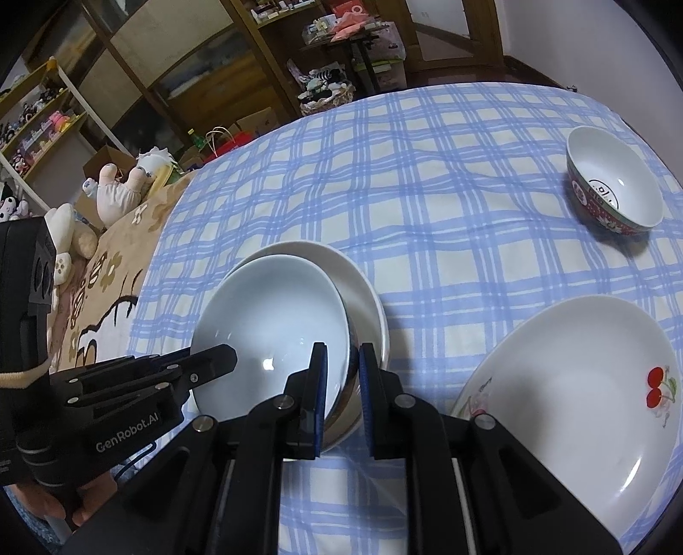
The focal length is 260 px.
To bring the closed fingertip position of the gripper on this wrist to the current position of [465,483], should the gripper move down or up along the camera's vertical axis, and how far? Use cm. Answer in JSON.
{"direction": "down", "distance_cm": 2.0}

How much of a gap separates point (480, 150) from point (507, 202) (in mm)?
91

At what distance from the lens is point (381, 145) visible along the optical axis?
27.9cm

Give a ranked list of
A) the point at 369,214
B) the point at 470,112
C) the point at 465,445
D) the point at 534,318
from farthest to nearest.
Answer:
the point at 470,112 > the point at 369,214 > the point at 534,318 > the point at 465,445

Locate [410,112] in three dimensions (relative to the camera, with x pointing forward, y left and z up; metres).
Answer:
(0.301, -0.097, 0.236)

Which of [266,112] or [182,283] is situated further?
[266,112]

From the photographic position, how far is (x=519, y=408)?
0.116 m

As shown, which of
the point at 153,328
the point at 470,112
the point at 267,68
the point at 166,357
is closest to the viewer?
the point at 166,357

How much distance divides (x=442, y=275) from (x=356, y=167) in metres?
0.166

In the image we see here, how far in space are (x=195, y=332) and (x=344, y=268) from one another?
104 mm

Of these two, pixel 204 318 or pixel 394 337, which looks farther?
pixel 394 337

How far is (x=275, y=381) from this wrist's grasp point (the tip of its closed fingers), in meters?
0.058

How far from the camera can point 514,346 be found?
0.117 metres

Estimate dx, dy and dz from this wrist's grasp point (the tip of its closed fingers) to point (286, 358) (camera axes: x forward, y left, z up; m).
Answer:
(0.032, 0.036, -0.012)

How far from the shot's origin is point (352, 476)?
0.465ft

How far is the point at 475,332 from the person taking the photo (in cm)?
15.7

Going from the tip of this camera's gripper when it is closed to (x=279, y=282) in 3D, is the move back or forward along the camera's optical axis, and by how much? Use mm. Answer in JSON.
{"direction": "forward", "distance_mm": 23}

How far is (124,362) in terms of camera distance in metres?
0.125

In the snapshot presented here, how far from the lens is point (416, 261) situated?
0.192 meters

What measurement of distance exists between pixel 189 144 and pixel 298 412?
1756 mm

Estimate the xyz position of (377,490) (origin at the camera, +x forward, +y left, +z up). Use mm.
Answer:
(132, -24, -136)

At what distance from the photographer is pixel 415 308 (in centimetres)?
18.0

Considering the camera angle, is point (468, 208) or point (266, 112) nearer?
point (468, 208)

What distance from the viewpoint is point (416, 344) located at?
0.170 m

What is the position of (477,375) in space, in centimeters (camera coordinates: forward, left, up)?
(11.8, -7.1, -4.8)

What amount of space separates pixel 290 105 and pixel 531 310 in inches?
55.53

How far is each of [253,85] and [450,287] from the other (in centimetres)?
145.6
